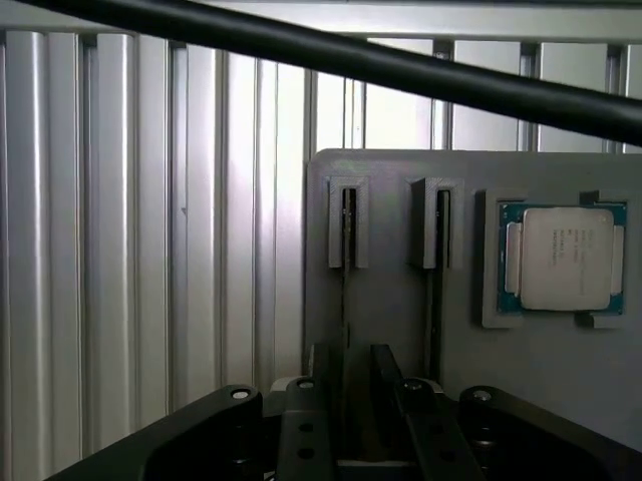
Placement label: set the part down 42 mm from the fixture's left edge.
what is distance of the processor located at [568, 260] to the camera Answer: 160 mm
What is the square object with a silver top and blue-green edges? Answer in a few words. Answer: A computer processor
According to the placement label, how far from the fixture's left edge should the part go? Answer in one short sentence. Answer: The part should go 42 mm from the fixture's left edge.
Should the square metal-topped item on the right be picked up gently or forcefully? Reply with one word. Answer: Gently
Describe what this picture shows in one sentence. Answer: A black gripper is over a gray fixture with two narrow slots and a computer processor in a holder, on a ribbed silver metal surface with a black cable crossing above.
What's the spatial distance between the processor located at [568, 260] and the grey holder located at [392, 301]? Answer: 73 mm
